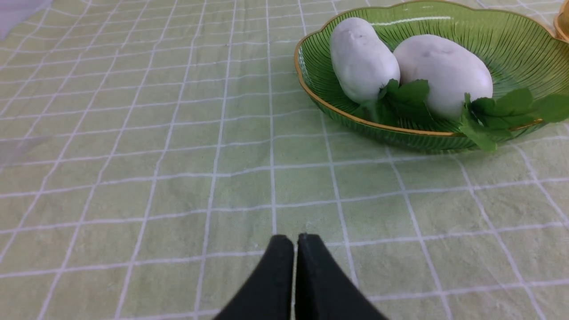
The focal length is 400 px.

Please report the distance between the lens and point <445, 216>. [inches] ~10.7 inches
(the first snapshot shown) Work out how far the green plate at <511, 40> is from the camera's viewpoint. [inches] ~15.8 inches
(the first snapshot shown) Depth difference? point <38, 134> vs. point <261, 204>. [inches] ~3.7 inches
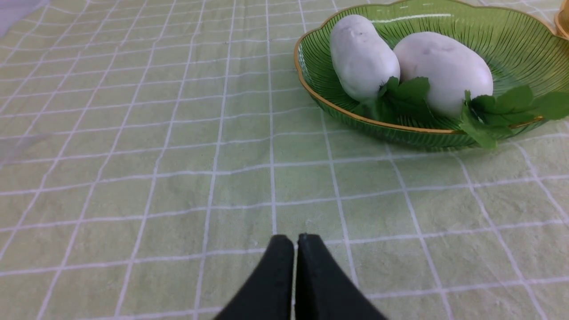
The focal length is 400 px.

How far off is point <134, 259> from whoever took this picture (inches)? ~10.4 inches
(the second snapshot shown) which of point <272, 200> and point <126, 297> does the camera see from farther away point <272, 200>
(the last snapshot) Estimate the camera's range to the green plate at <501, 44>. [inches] ~15.9 inches
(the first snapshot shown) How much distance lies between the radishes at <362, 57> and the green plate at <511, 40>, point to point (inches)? ~6.8 inches
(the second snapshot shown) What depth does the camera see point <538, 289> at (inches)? ~8.9 inches
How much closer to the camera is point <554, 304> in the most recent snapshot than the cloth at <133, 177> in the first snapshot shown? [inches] 4.2 inches
